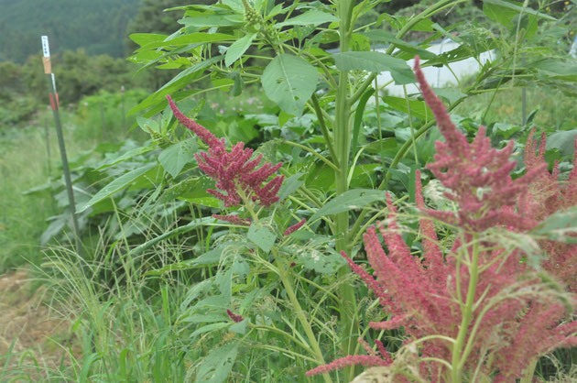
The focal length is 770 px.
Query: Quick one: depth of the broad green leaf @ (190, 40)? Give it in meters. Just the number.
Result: 1.6
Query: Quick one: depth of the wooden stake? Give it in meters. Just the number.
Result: 3.7
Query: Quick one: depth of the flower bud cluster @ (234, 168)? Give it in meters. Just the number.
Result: 1.5
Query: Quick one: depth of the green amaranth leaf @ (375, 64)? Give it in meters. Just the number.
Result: 1.5
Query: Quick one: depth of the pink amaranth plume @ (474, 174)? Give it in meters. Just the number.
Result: 1.1
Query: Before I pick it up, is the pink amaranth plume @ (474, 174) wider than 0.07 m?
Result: Yes.
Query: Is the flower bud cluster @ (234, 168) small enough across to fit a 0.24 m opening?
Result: Yes.
